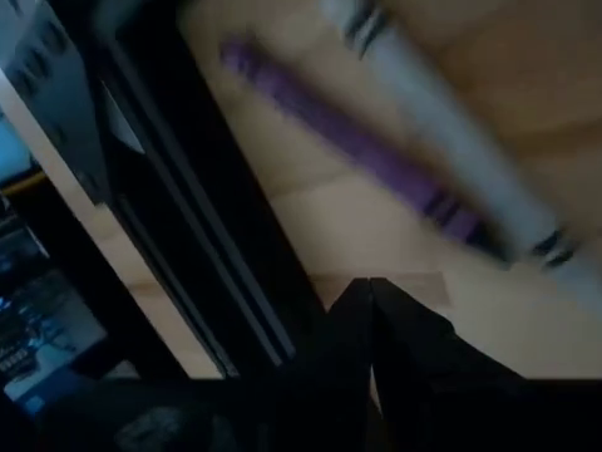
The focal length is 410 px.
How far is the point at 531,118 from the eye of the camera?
73 mm

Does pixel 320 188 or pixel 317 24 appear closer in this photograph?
pixel 317 24

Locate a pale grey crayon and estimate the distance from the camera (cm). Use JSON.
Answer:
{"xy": [462, 150], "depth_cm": 8.5}

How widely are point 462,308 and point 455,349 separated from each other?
4.6 centimetres

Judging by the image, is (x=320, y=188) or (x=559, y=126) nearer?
(x=559, y=126)

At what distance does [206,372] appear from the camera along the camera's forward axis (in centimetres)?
26.1

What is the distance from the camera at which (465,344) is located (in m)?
0.067

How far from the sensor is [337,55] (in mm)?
93

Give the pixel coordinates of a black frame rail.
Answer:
[173,215]

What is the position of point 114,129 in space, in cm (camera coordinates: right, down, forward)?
(-6.0, -3.1, 13.7)

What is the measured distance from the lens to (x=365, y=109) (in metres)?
0.096

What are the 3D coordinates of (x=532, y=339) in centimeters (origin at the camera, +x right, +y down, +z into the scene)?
(5.9, 2.9, 9.7)

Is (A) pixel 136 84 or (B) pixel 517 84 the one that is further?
(A) pixel 136 84

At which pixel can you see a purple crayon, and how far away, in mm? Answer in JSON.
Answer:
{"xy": [349, 143], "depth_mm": 100}

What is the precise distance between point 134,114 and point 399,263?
0.292ft

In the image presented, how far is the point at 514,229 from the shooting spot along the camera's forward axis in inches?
3.39

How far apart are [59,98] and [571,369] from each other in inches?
6.67

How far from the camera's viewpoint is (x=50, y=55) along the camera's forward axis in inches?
4.97

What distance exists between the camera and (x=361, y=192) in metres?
0.109
